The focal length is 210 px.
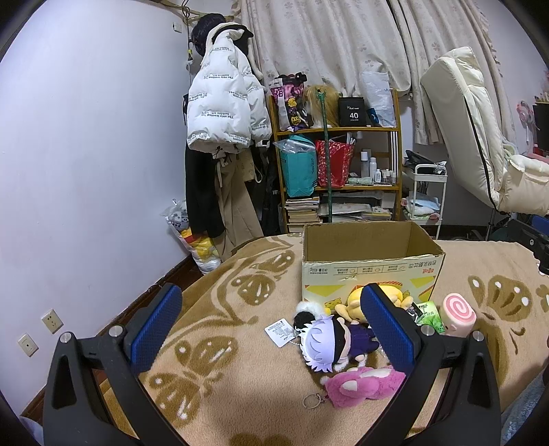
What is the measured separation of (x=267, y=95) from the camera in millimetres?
1010

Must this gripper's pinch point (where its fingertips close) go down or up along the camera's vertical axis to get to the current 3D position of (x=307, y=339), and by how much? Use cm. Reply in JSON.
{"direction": "down", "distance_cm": 12.1}

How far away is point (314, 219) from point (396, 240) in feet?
2.629

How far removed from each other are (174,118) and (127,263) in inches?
35.29

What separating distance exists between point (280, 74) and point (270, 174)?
66.6 cm

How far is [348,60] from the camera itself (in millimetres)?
907

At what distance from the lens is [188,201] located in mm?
1047

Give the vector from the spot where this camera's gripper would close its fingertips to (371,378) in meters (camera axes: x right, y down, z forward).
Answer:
(0.110, 0.136, 0.037)

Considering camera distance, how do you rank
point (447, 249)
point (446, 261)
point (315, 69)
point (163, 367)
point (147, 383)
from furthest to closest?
1. point (315, 69)
2. point (447, 249)
3. point (446, 261)
4. point (163, 367)
5. point (147, 383)

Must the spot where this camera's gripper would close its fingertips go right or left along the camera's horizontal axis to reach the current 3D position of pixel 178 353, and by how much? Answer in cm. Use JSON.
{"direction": "left", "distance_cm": 15.8}

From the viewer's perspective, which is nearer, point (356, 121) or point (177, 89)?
point (356, 121)

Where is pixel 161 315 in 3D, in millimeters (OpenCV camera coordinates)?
(-48, 40, 77)

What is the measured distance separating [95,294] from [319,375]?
102.2 centimetres

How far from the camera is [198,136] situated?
72.8 centimetres

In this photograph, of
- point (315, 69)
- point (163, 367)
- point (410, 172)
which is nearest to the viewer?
point (163, 367)

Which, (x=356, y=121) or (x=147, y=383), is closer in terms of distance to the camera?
(x=147, y=383)

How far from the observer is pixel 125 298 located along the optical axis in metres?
0.864

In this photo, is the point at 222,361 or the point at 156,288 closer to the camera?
the point at 222,361

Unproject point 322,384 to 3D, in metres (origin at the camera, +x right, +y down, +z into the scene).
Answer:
(0.068, 0.216, 0.219)

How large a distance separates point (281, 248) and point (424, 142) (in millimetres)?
1137

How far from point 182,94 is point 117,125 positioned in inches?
20.85

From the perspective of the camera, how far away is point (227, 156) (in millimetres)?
1048

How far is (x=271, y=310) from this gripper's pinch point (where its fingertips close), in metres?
0.272

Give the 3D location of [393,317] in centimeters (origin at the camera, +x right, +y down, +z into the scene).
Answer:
(5.0, 3.9, 7.1)

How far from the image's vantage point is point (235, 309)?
391 mm

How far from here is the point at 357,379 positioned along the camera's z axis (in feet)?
0.574

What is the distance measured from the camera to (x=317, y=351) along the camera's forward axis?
237mm
